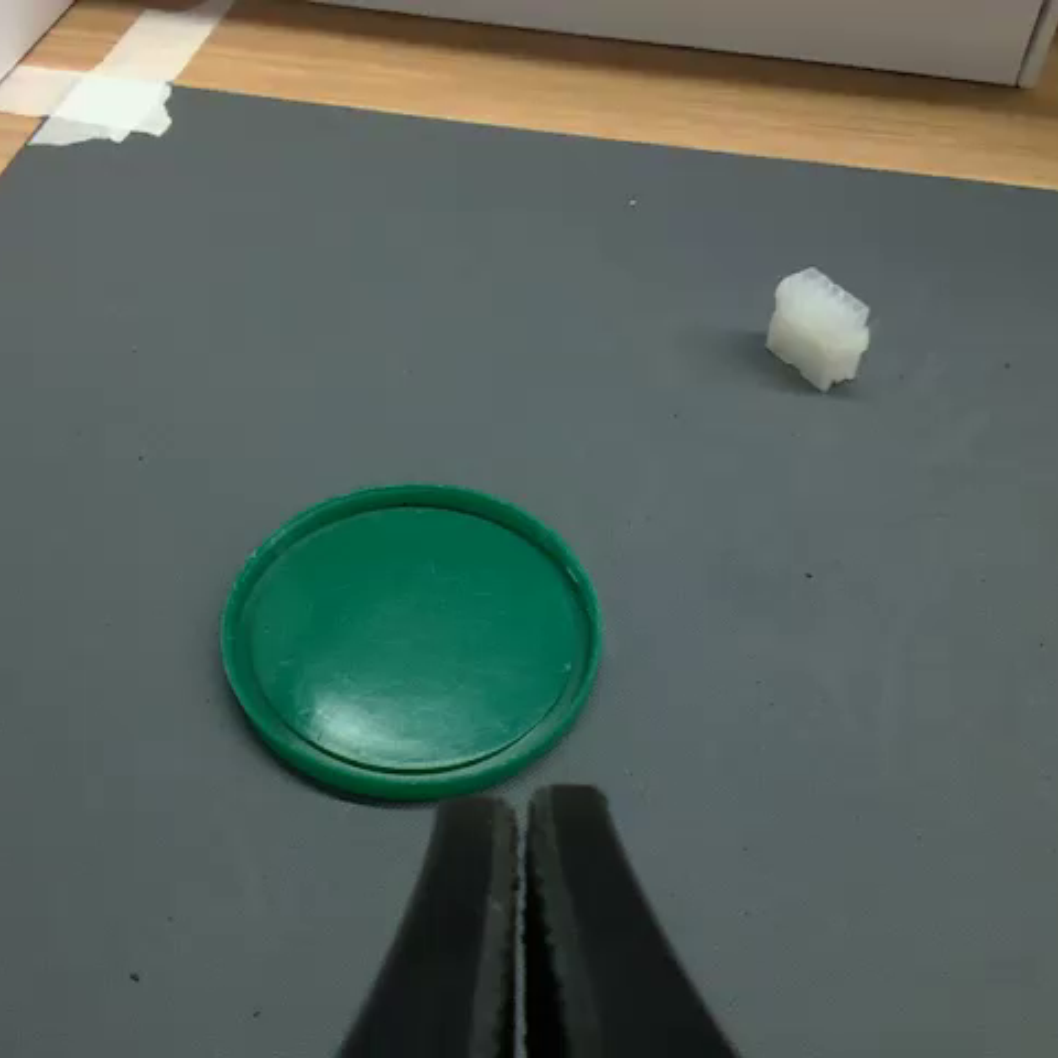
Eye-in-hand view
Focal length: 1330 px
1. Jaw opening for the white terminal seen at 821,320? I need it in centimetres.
3.0 centimetres wide.
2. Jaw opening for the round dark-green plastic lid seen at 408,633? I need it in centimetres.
8.6 centimetres wide.
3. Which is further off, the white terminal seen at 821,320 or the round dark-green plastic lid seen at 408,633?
The white terminal is the more distant one.
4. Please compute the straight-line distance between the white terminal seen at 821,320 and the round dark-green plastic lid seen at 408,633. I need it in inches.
~5.9 inches
